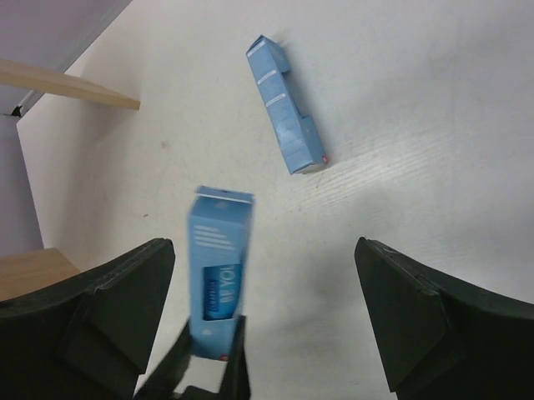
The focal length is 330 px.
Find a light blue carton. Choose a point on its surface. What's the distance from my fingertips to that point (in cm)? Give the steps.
Where the fingertips would meet: at (258, 240), depth ≈ 14.9 cm
Light blue carton: at (219, 222), depth ≈ 20.9 cm
Forward = object depth − fingertip depth = 20.9 − 14.9 = 6.0 cm
Right of the fingertips ≈ -2.6 cm
Down from the fingertips ≈ -0.4 cm
Distance = √(forward² + right² + down²) = √(6.0² + (-2.6)² + (-0.4)²) = 6.6 cm
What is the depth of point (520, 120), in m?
0.284
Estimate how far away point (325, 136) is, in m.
0.382
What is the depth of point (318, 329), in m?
0.399
